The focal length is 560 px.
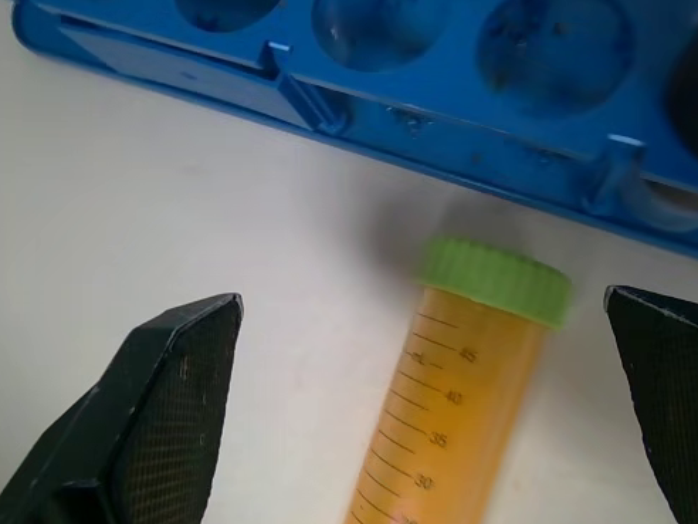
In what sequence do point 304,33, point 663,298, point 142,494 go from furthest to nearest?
point 304,33, point 663,298, point 142,494

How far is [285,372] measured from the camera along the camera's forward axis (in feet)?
0.539

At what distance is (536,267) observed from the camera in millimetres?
127

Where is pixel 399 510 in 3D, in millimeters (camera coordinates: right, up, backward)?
(12, -59, -133)

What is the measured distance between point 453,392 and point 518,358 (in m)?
0.018

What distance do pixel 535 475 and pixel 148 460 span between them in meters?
0.109

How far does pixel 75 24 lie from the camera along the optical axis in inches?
5.56

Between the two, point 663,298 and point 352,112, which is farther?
point 352,112

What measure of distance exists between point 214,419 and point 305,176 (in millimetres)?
98

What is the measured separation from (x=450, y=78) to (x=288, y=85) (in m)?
0.043

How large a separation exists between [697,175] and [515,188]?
5.9cm

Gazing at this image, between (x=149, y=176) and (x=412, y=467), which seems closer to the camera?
(x=412, y=467)

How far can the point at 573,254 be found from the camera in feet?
0.486

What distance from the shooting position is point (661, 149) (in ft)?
0.307

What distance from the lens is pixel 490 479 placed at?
136 mm

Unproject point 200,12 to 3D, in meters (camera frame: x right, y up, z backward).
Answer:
(-0.035, 0.059, -0.132)

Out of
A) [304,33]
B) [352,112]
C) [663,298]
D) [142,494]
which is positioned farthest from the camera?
[352,112]

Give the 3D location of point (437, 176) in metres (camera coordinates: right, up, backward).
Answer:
(0.025, 0.024, -0.155)

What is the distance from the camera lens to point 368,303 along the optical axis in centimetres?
16.1

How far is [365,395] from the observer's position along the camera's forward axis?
0.158 m

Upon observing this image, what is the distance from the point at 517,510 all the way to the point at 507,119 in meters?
0.099

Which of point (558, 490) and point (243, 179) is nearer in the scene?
point (558, 490)

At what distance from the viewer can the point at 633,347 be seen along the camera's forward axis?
0.297 feet
